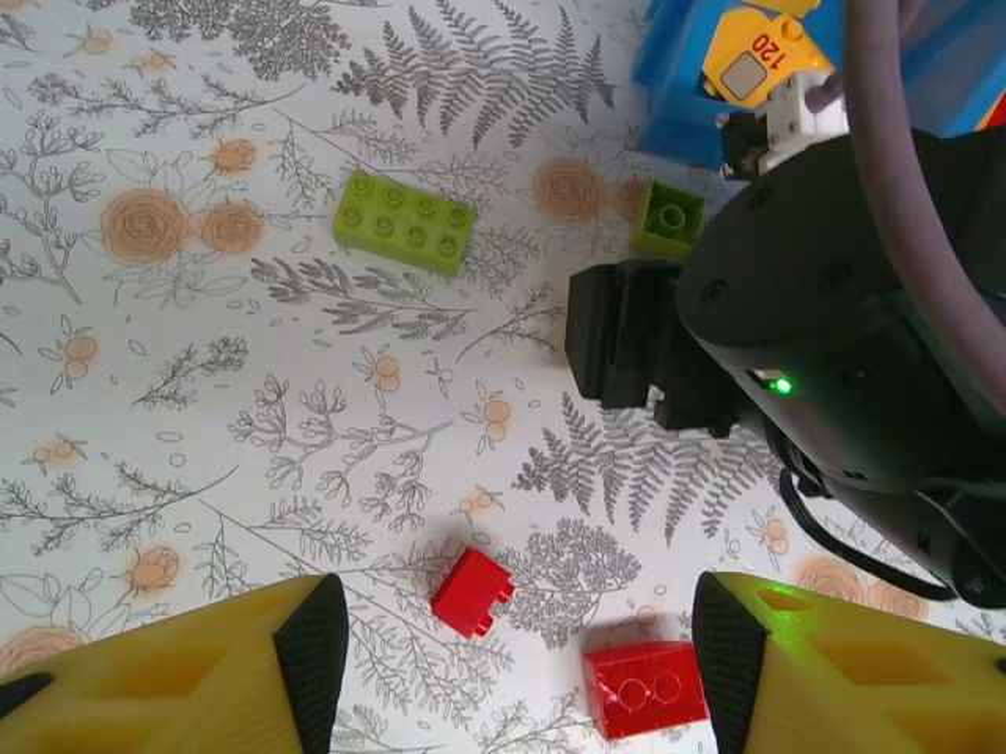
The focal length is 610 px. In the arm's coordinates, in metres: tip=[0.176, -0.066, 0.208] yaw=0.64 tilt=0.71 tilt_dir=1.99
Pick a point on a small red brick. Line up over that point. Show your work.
Small red brick: pixel (472, 591)
Going straight down, the gripper lands at: (439, 551)
Offset right in the picture ≈ 0.011 m
Offset up in the picture ≈ -0.015 m
Picture right, in the arm's axes = (cos(yaw), sin(yaw)) = (cos(0.64), sin(0.64)) = (0.802, 0.597)
Picture up, in the arm's axes = (-sin(yaw), cos(yaw)) = (-0.597, 0.802)
Move = offset right * picture right + offset up * picture up = 0.011 * (0.802, 0.597) + (-0.015) * (-0.597, 0.802) = (0.018, -0.005) m
Goal = tip + move = (0.176, -0.066) + (0.018, -0.005) = (0.194, -0.071) m
Length of the move = sqrt(0.018^2 + (-0.005)^2) = 0.019 m
Lined up before moving (within 0.02 m)? 0.019 < 0.02, so yes
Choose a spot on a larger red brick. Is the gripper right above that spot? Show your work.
Larger red brick: pixel (645, 688)
Going straight down, the gripper lands at: (439, 551)
Offset right in the picture ≈ 0.089 m
Offset up in the picture ≈ -0.058 m
Picture right, in the arm's axes = (cos(yaw), sin(yaw)) = (cos(0.64), sin(0.64)) = (0.802, 0.597)
Picture up, in the arm's axes = (-sin(yaw), cos(yaw)) = (-0.597, 0.802)
Move = offset right * picture right + offset up * picture up = 0.089 * (0.802, 0.597) + (-0.058) * (-0.597, 0.802) = (0.106, 0.007) m
Goal = tip + move = (0.176, -0.066) + (0.106, 0.007) = (0.282, -0.059) m
Length of the move = sqrt(0.106^2 + 0.007^2) = 0.106 m
Lined up (within 0.02 m)? 0.106 >= 0.02, so no
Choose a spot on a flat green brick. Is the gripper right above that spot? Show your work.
Flat green brick: pixel (401, 222)
Going straight down, the gripper lands at: (439, 551)
Offset right in the picture ≈ -0.021 m
Offset up in the picture ≈ 0.156 m
Picture right, in the arm's axes = (cos(yaw), sin(yaw)) = (cos(0.64), sin(0.64)) = (0.802, 0.597)
Picture up, in the arm's axes = (-sin(yaw), cos(yaw)) = (-0.597, 0.802)
Move = offset right * picture right + offset up * picture up = -0.021 * (0.802, 0.597) + 0.156 * (-0.597, 0.802) = (-0.110, 0.113) m
Goal = tip + move = (0.176, -0.066) + (-0.110, 0.113) = (0.066, 0.047) m
Length of the move = sqrt((-0.110)^2 + 0.113^2) = 0.158 m
Lined up (within 0.02 m)? 0.158 >= 0.02, so no
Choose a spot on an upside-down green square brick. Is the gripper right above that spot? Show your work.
Upside-down green square brick: pixel (668, 219)
Going straight down, the gripper lands at: (439, 551)
Offset right in the picture ≈ 0.118 m
Offset up in the picture ≈ 0.169 m
Picture right, in the arm's axes = (cos(yaw), sin(yaw)) = (cos(0.64), sin(0.64)) = (0.802, 0.597)
Picture up, in the arm's axes = (-sin(yaw), cos(yaw)) = (-0.597, 0.802)
Move = offset right * picture right + offset up * picture up = 0.118 * (0.802, 0.597) + 0.169 * (-0.597, 0.802) = (-0.006, 0.206) m
Goal = tip + move = (0.176, -0.066) + (-0.006, 0.206) = (0.170, 0.140) m
Length of the move = sqrt((-0.006)^2 + 0.206^2) = 0.206 m
Lined up (within 0.02 m)? 0.206 >= 0.02, so no
